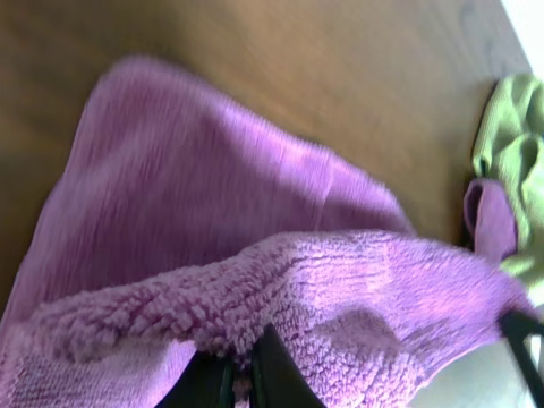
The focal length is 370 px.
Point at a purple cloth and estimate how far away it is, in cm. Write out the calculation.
Pixel: (490, 220)
Edge pixels: (467, 227), (513, 212)
Apparent span = sqrt((513 - 467)**2 + (227 - 212)**2) = 48 px
Physical span ~ 5.2 cm
Distance from the camera = focal length * physical span / apparent span = 370 * 5.2 / 48 = 40.1 cm
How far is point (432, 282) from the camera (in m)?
0.212
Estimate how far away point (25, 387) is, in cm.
10.8
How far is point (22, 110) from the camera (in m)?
0.119
